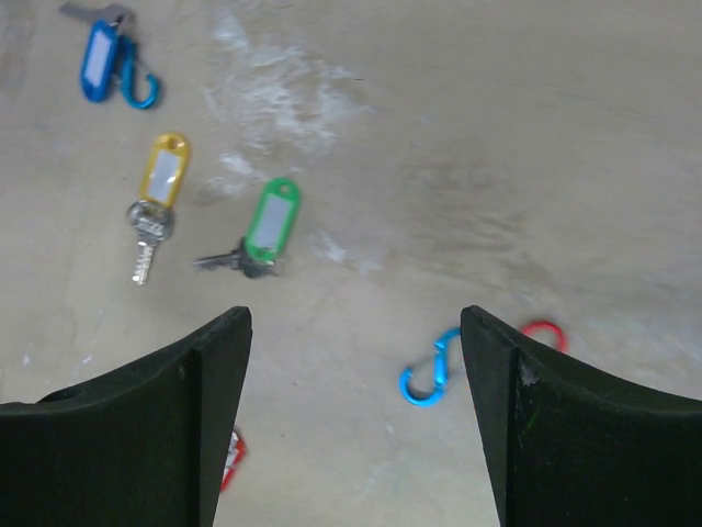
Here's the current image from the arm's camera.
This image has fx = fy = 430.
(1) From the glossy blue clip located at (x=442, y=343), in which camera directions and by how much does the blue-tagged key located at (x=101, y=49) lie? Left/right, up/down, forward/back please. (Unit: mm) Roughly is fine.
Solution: 194 millimeters left, 166 millimeters up, 21 millimeters forward
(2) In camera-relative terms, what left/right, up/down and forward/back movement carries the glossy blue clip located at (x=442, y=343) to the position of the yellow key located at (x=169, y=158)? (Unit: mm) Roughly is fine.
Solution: 157 millimeters left, 105 millimeters up, 28 millimeters forward
